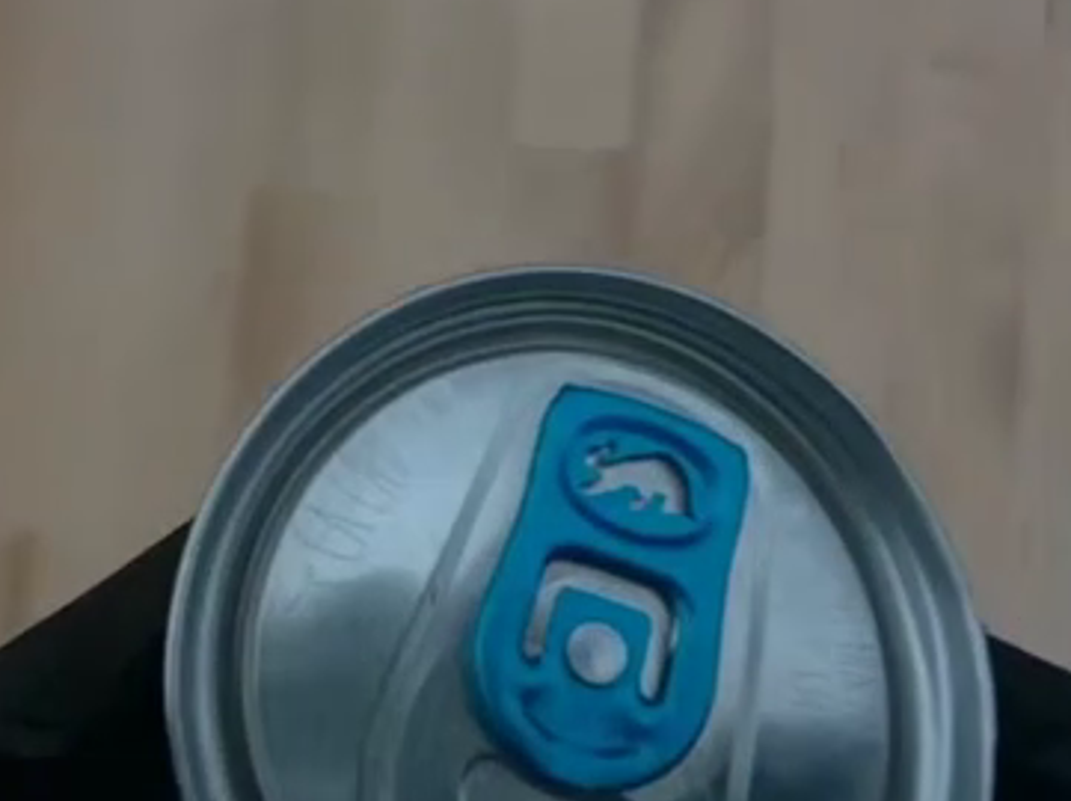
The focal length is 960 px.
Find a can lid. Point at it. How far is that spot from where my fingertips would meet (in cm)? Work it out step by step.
Where the fingertips would meet: at (499, 570), depth ≈ 11.0 cm
Can lid: at (577, 689), depth ≈ 6.0 cm
Ahead = object depth − fingertip depth = 6.0 − 11.0 = -5.0 cm
Right of the fingertips ≈ 0.0 cm
Down from the fingertips ≈ -0.1 cm
Total distance = √(ahead² + right² + down²) = √((-5.0)² + 0.0² + (-0.1)²) = 5.0 cm
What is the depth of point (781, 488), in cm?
7.0
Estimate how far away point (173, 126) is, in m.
0.360
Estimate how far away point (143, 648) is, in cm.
7.2
